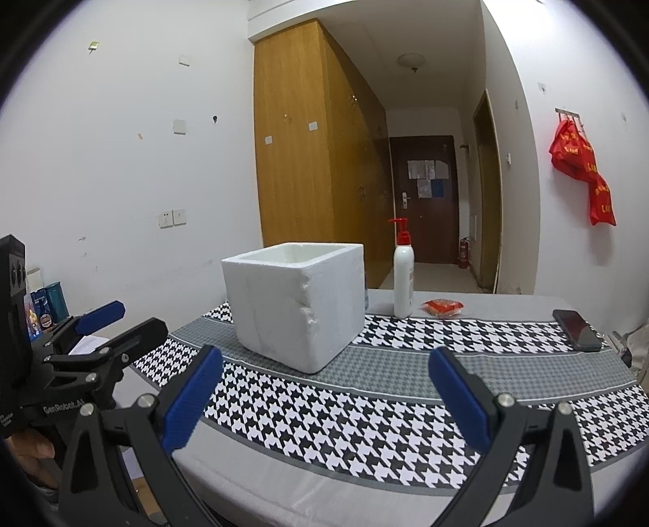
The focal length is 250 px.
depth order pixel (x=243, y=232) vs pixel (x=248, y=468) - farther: Pixel (x=243, y=232)
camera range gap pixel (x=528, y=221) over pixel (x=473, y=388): 1049 mm
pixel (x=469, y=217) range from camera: 3181 mm
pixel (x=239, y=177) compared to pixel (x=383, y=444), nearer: Pixel (x=383, y=444)
